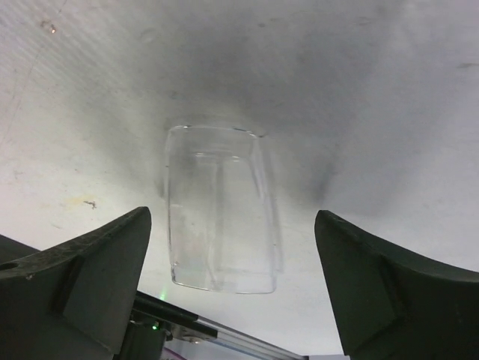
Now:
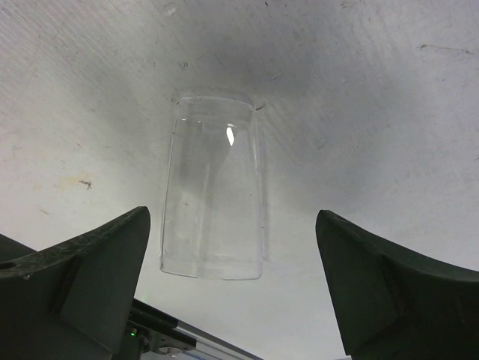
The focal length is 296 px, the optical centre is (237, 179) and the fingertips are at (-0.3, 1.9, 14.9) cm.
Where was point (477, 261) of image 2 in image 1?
out of view
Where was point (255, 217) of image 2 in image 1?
[266, 236]
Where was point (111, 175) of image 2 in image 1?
[113, 197]
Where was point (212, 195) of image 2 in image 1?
[219, 216]
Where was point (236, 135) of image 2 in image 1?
[239, 161]
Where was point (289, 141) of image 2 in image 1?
[298, 167]
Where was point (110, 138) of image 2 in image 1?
[107, 164]
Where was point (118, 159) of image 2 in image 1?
[118, 183]
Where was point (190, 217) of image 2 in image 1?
[199, 235]
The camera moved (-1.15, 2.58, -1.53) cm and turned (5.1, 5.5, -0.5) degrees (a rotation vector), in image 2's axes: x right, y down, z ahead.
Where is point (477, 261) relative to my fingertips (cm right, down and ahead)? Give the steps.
In image 1: out of view, so can't triangulate
Depth: about 22.1 cm
Right of the camera: about 18.2 cm
Down from the camera: about 6.2 cm
Offset = (right, down, depth) - fingertips = (18.2, 6.2, 22.1) - (-0.3, 1.9, 14.9) = (18.5, 4.3, 7.2) cm
Is that point where the fingertips would close? no
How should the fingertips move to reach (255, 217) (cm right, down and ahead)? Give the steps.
In image 1: (266, 236)
Lens distortion: small
Corrected for the turn = (266, 236) rotated by (-5.1, -5.5, 0.5) degrees = (237, 264)
Shift in y = 264 - 217 = 47 px
Pixels from centre = 264 - 179 = 85 px
Depth = (focal length * move down - pixels from centre * move ahead) / shift = (296 * 2.58 - 85 * (-1.53)) / 47 = (763.68 - (-130.05)) / 47 = 893.73 / 47 = 19.0 cm
Right of the camera = (x - centre x) * depth / focal length = (255 - 237) * 19.0 / 296 = 1.2 cm
Down from the camera = (y - centre y) * depth / focal length = (217 - 179) * 19.0 / 296 = 2.4 cm
Offset = (right, down, depth) - fingertips = (1.2, 2.4, 19.0) - (-0.3, 1.9, 14.9) = (1.5, 0.5, 4.1) cm
Is that point where the fingertips would close? no
